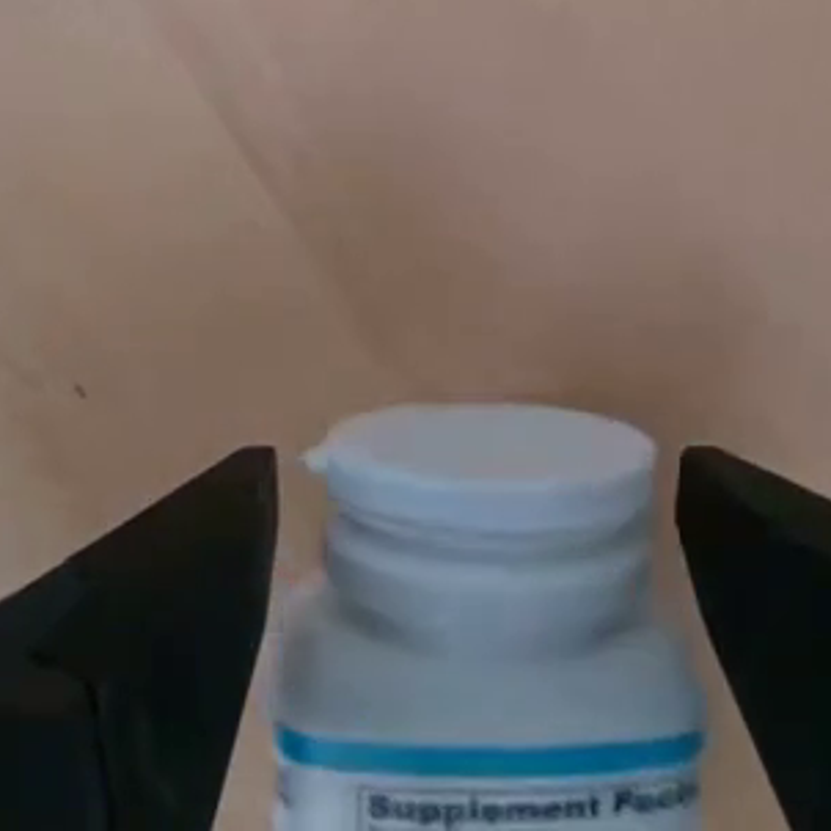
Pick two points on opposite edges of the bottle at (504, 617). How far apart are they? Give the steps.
True span ≈ 4.5 cm
Opposite edges: (287, 617), (656, 617)
Span in the image = 656 - 287 = 369 px
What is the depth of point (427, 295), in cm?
12.5
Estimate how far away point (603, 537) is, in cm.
10.4
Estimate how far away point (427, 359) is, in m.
0.13
